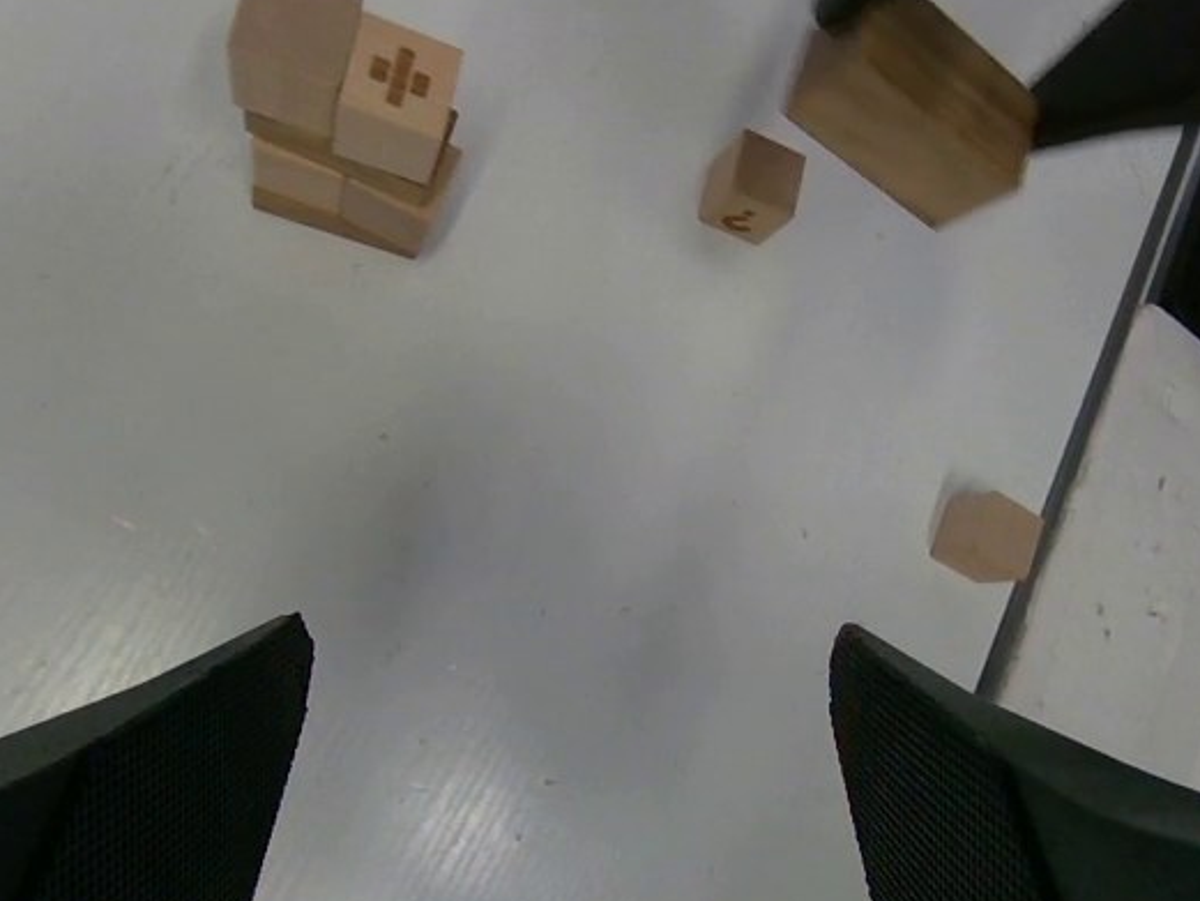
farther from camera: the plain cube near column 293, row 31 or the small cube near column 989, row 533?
The small cube
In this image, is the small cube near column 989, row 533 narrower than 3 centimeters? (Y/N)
N
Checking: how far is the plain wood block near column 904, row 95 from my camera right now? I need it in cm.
21 centimeters
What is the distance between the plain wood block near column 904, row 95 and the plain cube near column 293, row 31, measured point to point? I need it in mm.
160 millimeters
